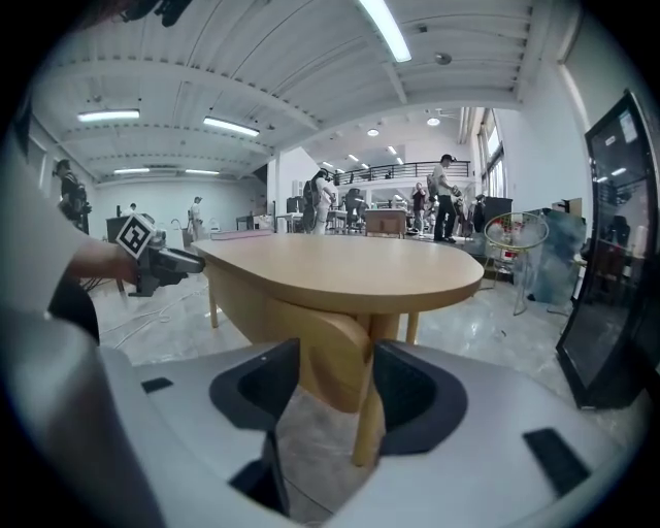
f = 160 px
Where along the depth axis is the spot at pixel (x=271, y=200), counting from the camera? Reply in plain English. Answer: The camera sees the spot at pixel (x=271, y=200) at a depth of 4616 millimetres.
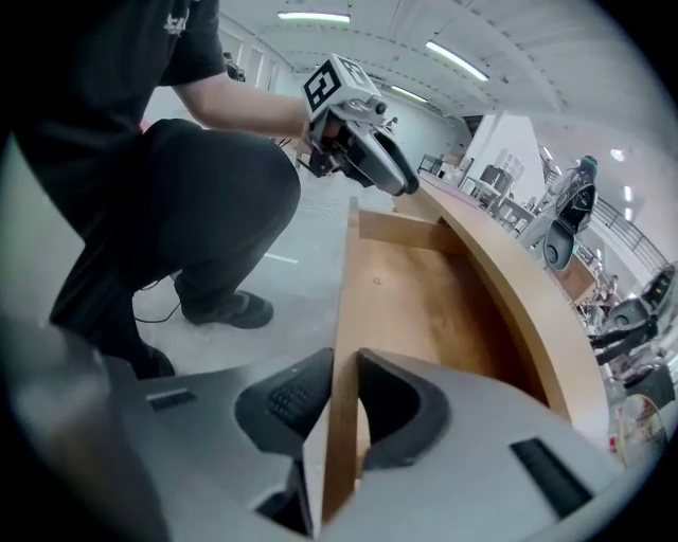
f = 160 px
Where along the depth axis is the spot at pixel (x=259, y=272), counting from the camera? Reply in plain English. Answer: The camera sees the spot at pixel (x=259, y=272) at a depth of 601 millimetres.
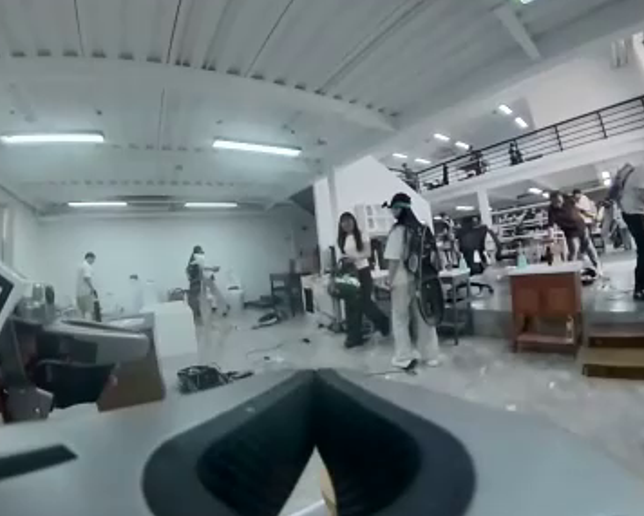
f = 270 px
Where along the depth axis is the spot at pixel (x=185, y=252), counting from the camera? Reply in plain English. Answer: The camera sees the spot at pixel (x=185, y=252) at a depth of 5057 millimetres.
